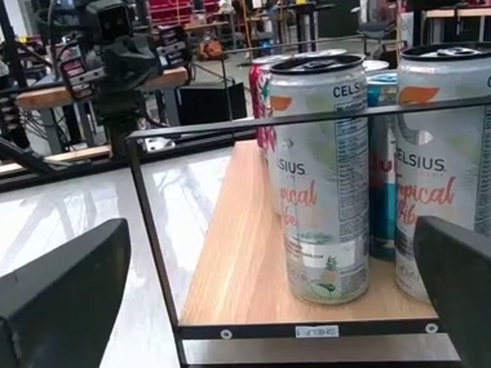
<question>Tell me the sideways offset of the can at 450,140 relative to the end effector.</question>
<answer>right 10.6 centimeters</answer>
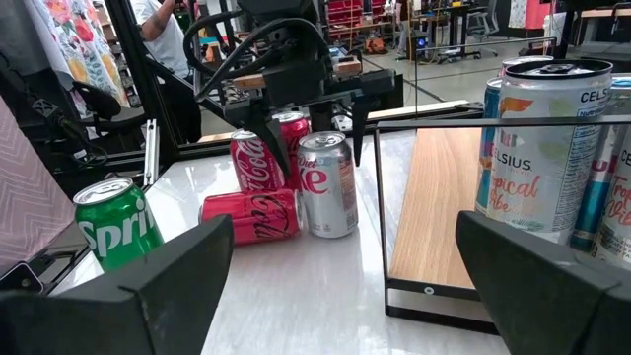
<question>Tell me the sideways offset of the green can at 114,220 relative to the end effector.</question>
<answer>left 20.5 centimeters</answer>
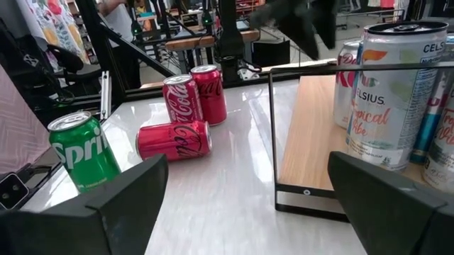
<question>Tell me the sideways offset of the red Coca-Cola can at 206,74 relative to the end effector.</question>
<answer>left 4.9 centimeters</answer>
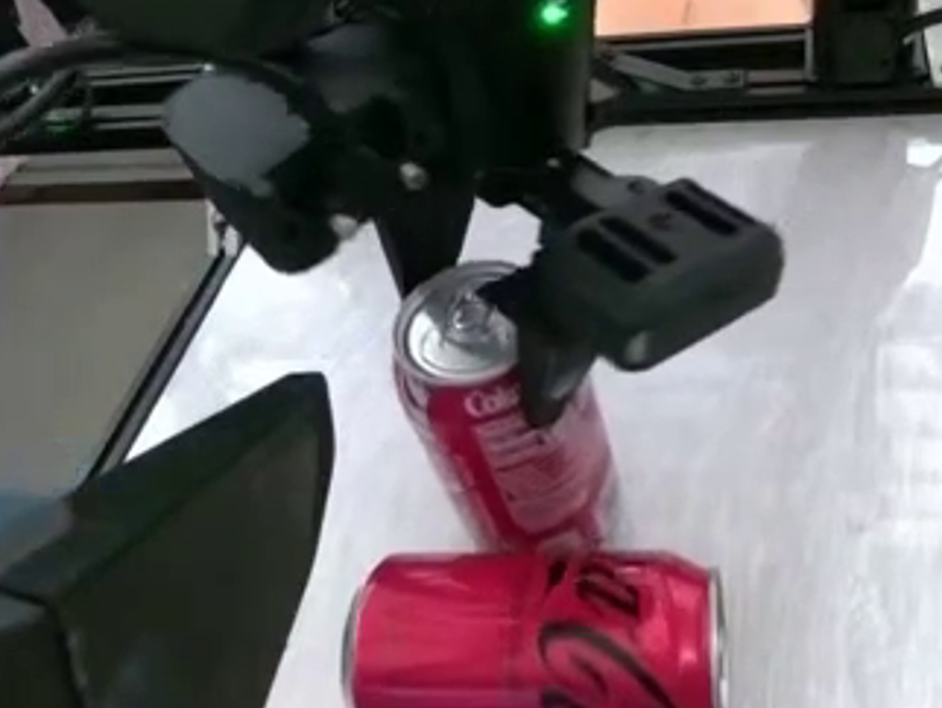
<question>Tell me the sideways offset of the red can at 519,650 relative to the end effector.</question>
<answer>left 2.4 centimeters</answer>
